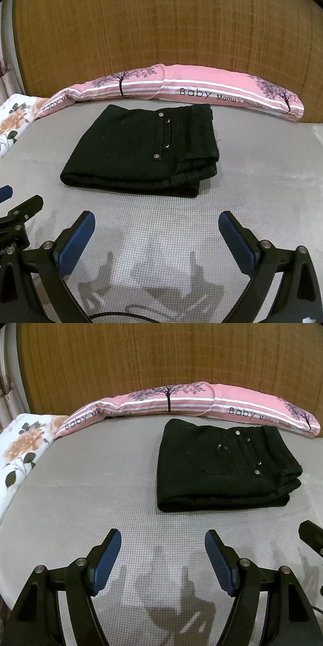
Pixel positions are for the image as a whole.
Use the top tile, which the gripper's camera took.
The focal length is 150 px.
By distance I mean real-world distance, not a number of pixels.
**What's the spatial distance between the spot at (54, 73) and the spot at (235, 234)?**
Approx. 0.986 metres

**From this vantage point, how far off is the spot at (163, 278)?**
Approx. 0.150 metres

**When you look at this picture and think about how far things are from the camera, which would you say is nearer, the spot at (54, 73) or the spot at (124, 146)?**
The spot at (124, 146)

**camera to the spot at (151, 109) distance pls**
Approx. 0.433 metres

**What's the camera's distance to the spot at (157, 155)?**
Approx. 0.250 metres

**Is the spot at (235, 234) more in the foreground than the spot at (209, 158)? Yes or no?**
Yes

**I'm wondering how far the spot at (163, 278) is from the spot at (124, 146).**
Approx. 0.230 metres

